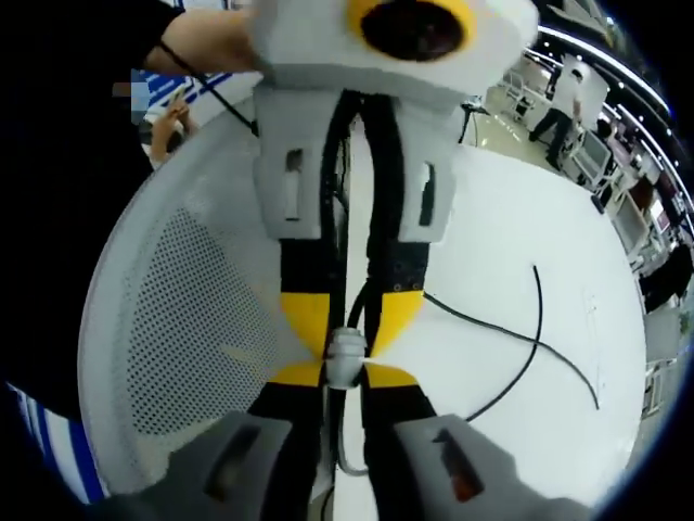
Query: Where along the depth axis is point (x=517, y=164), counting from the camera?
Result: approximately 51.6cm
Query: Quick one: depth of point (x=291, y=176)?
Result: approximately 7.9cm
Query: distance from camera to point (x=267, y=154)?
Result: approximately 7.4cm
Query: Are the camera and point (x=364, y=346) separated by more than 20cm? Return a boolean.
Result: false
